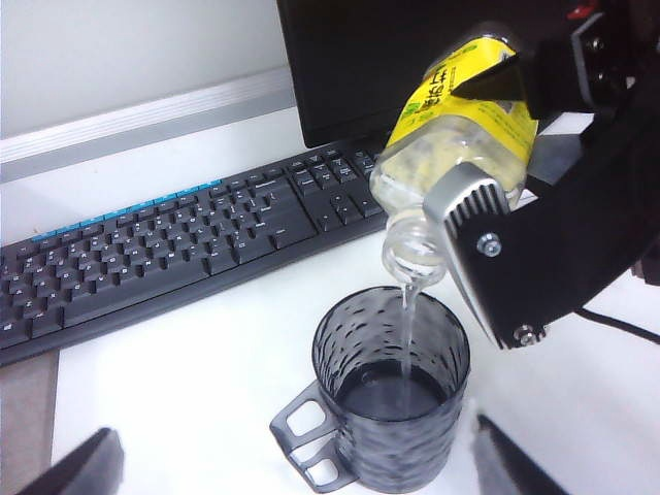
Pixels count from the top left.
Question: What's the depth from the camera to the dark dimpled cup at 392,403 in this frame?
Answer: about 31 cm

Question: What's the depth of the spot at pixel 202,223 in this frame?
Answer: about 43 cm

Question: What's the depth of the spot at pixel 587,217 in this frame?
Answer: about 15 cm

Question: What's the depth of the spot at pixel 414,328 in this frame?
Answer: about 28 cm

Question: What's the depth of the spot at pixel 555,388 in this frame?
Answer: about 31 cm

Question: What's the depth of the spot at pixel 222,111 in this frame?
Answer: about 45 cm

